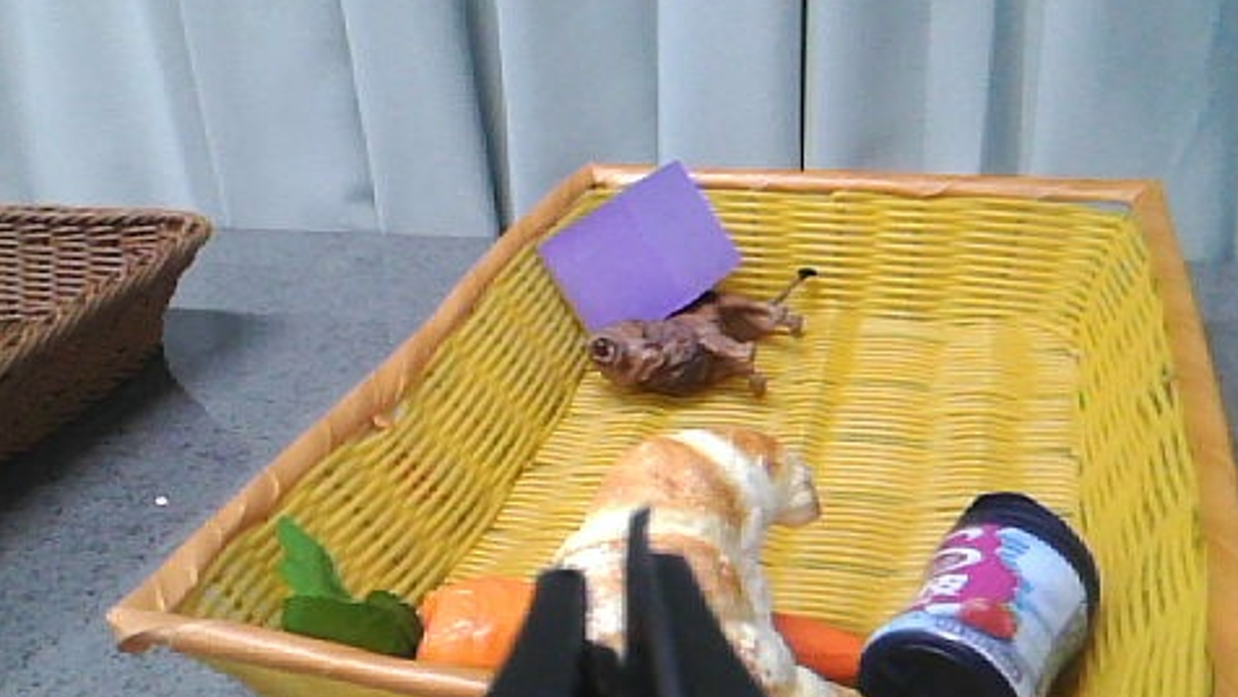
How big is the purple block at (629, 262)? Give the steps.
Physical size: about 7.8 cm
Opposite edges: (570, 300), (711, 211)
Size in pixels = sqrt((711 - 570)^2 + (300 - 211)^2) = 167 px
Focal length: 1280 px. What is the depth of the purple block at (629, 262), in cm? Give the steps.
Depth = focal length * physical size / size in pixels = 1280 * 7.8 / 167 = 59.8 cm
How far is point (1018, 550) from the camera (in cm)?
37.1
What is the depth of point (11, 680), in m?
0.43
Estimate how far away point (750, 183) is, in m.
0.63
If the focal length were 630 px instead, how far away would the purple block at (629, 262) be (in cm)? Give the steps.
Depth = focal length * physical size / size in pixels = 630 * 7.8 / 167 = 29.4 cm
